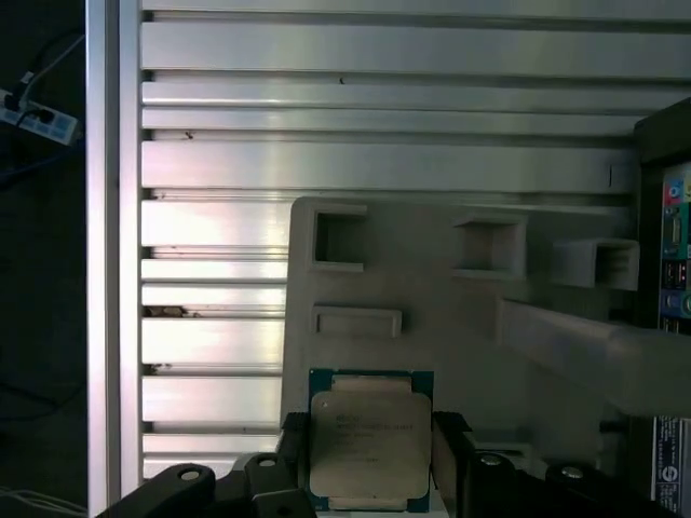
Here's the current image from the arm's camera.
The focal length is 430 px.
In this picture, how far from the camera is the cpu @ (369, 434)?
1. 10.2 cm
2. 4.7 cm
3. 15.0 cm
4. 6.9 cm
3
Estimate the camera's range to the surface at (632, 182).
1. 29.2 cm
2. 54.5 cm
1
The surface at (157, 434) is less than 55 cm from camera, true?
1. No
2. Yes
2
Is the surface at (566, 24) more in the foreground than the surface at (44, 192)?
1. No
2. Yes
2
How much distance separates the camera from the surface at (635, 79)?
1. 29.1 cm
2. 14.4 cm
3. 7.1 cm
1
